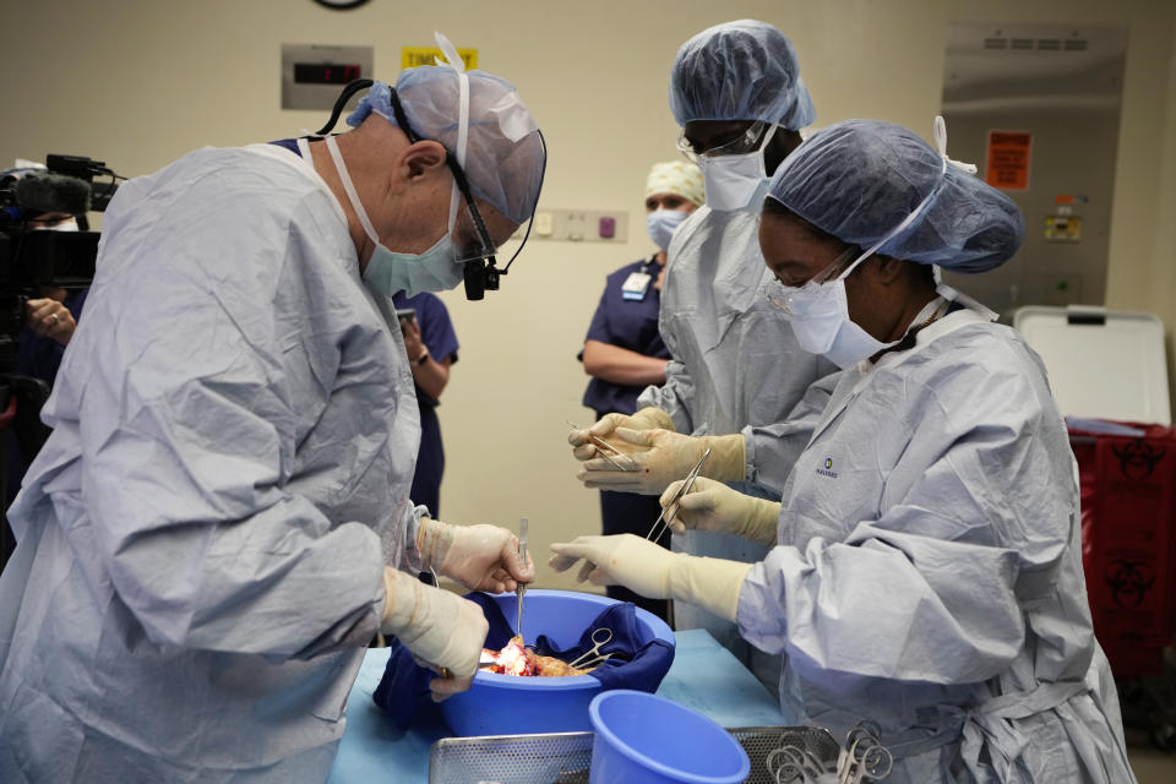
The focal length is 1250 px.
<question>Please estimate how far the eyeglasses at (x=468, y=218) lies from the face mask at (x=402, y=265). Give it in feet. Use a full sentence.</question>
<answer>Going straight from the eyeglasses at (x=468, y=218) to the face mask at (x=402, y=265) covers 0.3 feet.</answer>
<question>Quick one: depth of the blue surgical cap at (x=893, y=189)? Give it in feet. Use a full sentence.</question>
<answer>The blue surgical cap at (x=893, y=189) has a depth from the camera of 4.7 feet.</answer>
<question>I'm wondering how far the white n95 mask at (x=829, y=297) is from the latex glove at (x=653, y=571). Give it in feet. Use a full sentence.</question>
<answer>A straight line from the latex glove at (x=653, y=571) to the white n95 mask at (x=829, y=297) would be 1.3 feet long.</answer>
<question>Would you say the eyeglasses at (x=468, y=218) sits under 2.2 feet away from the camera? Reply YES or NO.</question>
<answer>NO</answer>
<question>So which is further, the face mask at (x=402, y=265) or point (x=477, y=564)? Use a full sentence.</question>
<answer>In this photo, of the face mask at (x=402, y=265) and point (x=477, y=564), the more distant one is point (x=477, y=564).</answer>
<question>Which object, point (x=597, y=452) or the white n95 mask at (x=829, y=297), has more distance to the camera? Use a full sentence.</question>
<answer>Between point (x=597, y=452) and the white n95 mask at (x=829, y=297), the object deeper in the scene is point (x=597, y=452).</answer>
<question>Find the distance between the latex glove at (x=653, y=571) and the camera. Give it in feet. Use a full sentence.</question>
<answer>The latex glove at (x=653, y=571) is at a depth of 4.9 feet.</answer>
